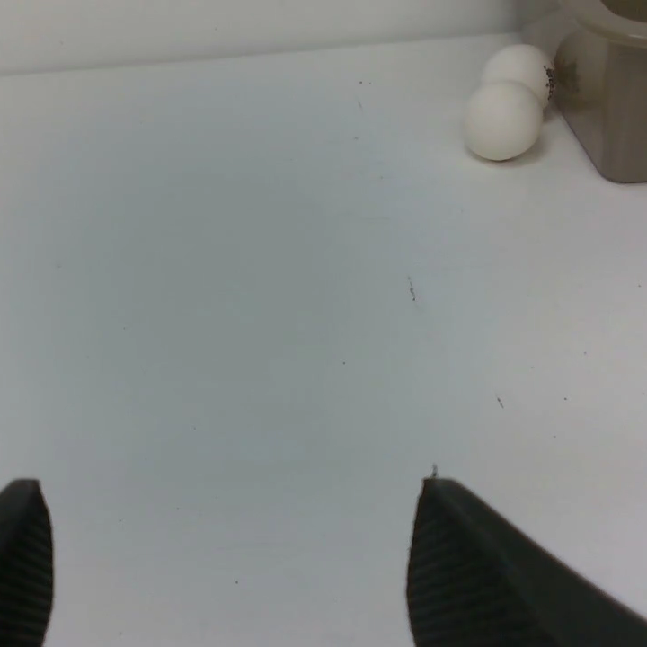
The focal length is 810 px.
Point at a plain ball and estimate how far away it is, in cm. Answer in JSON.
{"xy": [504, 113], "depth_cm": 40.7}
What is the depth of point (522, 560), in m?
0.091
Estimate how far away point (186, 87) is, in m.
0.521
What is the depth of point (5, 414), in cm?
32.1
